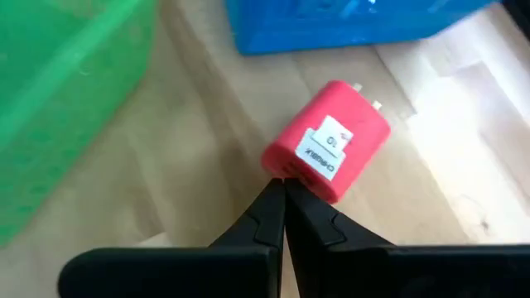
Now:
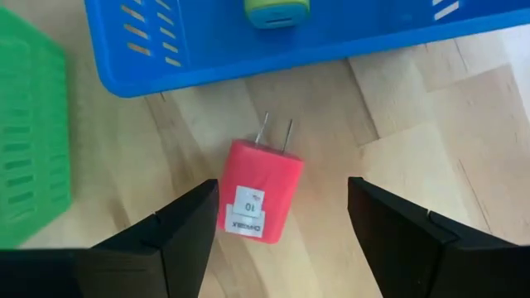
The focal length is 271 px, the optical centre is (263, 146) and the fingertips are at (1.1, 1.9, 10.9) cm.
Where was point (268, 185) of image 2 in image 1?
[358, 130]
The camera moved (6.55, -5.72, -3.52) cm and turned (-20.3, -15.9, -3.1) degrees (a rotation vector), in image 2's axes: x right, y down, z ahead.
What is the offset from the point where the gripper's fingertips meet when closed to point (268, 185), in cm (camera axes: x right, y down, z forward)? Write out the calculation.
Same point in image 1: (358, 130)
Lens distortion: small
Without the rotation = (358, 130) rotated by (20.3, 15.9, 3.1) degrees = (474, 24)
Disparity in x = 474 - 268 = 206 px
Pixels from centre = 474 - 263 = 211 px
Depth = (focal length * move right - pixels from centre * move ahead) / disparity = (271 * 6.55 - 211 * (-3.52)) / 206 = (1775.05 - (-742.72)) / 206 = 2517.77 / 206 = 12.2 cm
Right of the camera = (x - centre x) * depth / focal length = (268 - 263) * 12.2 / 271 = 0.2 cm
Down from the camera = (y - centre y) * depth / focal length = (185 - 146) * 12.2 / 271 = 1.8 cm
From the fingertips = (right, down, depth) - fingertips = (0.2, 1.8, 12.2) - (1.1, 1.9, 10.9) = (-0.9, -0.1, 1.3) cm
Between the fingers? maybe
